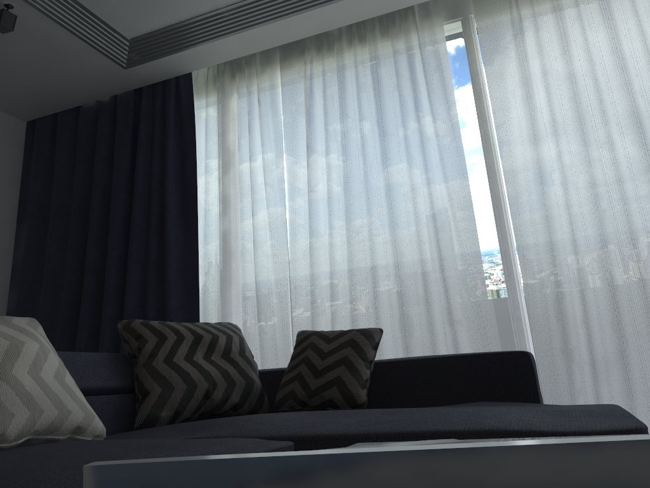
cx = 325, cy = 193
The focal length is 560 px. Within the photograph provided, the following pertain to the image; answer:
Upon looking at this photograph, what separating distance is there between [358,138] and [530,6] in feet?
4.01

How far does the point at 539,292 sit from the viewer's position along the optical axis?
2.75 meters

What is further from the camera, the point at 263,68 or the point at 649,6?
the point at 263,68

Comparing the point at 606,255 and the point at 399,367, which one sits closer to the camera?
the point at 399,367

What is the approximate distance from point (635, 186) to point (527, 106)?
65cm

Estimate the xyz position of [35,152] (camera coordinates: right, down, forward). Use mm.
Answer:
(-2215, -315, 4296)

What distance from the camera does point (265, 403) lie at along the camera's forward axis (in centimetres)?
238

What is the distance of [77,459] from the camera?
111 centimetres

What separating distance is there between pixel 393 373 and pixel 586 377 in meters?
0.97

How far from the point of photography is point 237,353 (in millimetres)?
2409

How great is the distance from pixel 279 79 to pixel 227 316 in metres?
1.59

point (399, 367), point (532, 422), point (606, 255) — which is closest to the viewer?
point (532, 422)

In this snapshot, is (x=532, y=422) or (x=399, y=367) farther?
(x=399, y=367)

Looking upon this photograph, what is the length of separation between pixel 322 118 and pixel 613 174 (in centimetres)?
170

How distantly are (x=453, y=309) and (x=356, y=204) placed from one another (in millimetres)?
818

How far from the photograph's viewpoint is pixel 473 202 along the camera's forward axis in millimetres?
3133

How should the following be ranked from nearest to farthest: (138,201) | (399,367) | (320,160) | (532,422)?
(532,422) < (399,367) < (320,160) < (138,201)

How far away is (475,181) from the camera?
10.4 ft

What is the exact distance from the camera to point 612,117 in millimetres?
2856

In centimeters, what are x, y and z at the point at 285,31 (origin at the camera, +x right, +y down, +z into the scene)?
(-25, -103, 355)

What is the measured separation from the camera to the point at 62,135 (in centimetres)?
426

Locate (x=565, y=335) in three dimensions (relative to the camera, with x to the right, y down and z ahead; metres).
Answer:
(1.12, 0.65, 2.60)

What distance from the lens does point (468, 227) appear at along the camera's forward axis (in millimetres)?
3000
